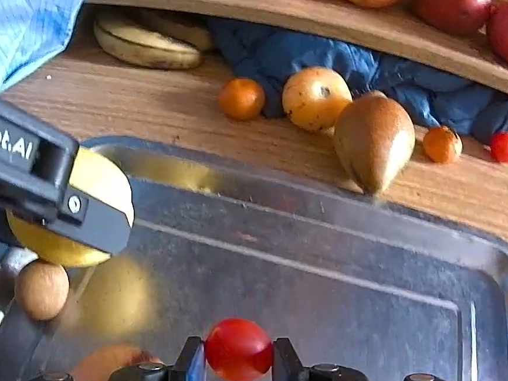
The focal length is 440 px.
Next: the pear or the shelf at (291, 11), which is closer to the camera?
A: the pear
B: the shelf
A: the pear
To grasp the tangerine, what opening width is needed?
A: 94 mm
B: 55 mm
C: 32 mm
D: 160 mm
C: 32 mm
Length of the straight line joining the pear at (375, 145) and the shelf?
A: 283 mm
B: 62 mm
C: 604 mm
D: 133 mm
D: 133 mm
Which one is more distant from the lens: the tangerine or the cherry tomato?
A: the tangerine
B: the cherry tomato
A: the tangerine
